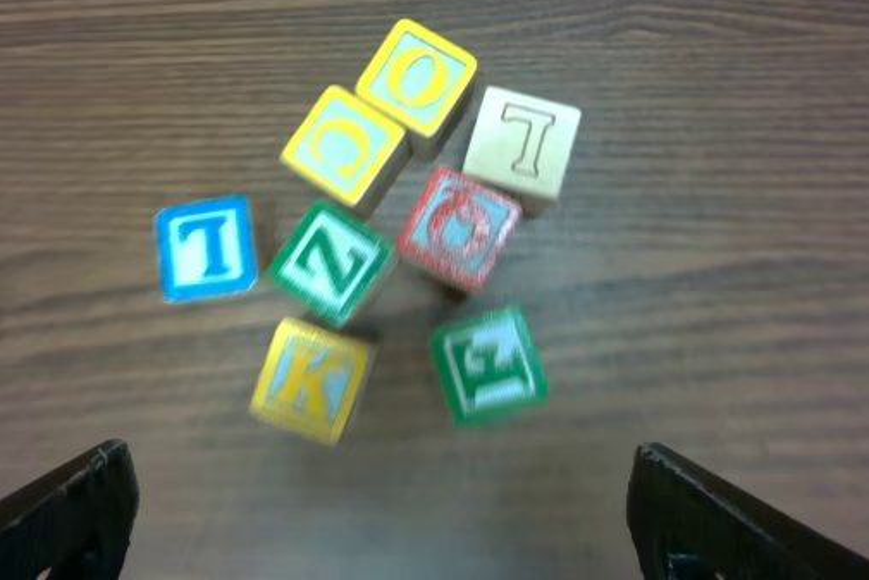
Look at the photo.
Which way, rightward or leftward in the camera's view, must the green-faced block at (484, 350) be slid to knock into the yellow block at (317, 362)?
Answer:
Leftward
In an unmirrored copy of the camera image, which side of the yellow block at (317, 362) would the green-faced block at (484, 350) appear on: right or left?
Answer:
Right
